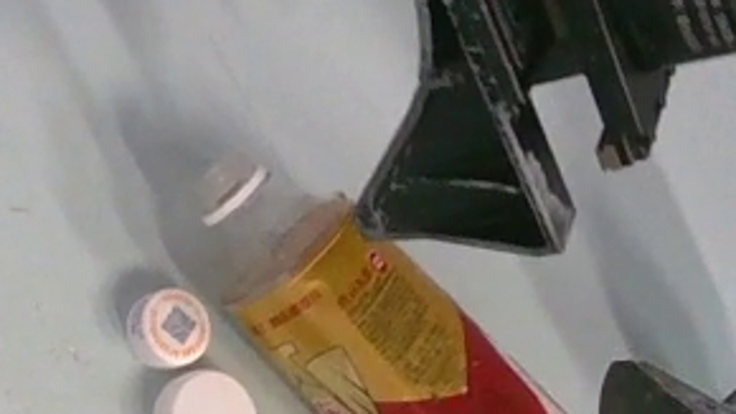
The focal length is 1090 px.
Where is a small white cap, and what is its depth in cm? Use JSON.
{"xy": [201, 412], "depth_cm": 40.5}
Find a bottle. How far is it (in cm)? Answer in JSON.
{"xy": [432, 407], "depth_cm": 41.0}
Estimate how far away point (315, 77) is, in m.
0.498
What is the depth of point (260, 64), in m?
0.481
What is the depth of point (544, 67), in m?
0.314
